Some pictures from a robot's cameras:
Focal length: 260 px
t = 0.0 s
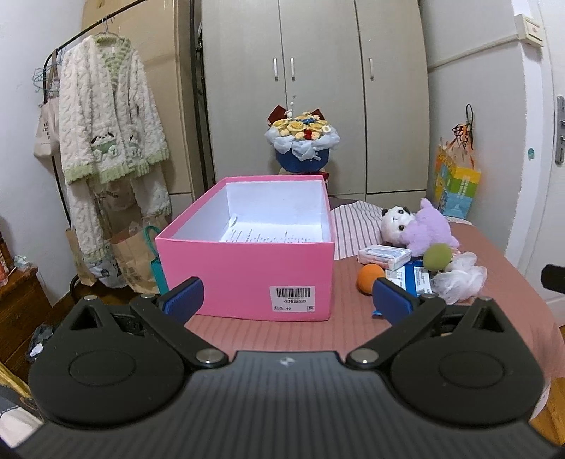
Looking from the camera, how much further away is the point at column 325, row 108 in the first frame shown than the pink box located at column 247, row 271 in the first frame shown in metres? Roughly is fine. Looks like 0.79 metres.
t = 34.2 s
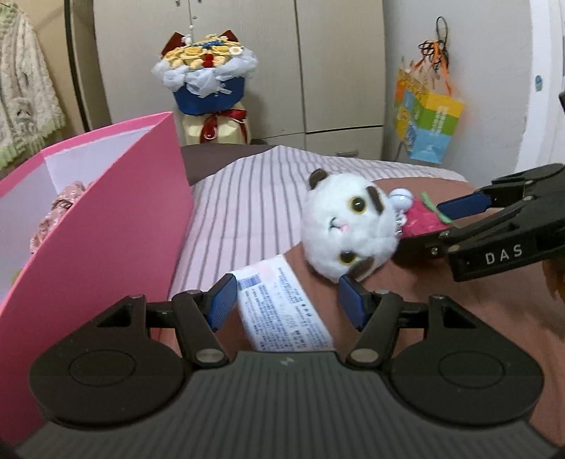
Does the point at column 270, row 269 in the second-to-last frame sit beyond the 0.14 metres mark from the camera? yes
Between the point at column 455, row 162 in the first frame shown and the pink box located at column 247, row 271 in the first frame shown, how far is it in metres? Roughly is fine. Close to 0.83 metres.
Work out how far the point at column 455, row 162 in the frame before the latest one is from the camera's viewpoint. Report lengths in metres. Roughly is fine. Depth: 0.76 metres.
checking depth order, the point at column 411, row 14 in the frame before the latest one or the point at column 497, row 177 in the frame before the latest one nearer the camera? The closer one is the point at column 497, row 177 in the frame before the latest one.
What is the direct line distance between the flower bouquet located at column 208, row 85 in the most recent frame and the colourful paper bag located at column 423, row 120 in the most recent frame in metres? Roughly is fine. It's about 0.52 metres.
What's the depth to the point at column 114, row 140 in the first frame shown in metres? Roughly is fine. 0.85 metres.
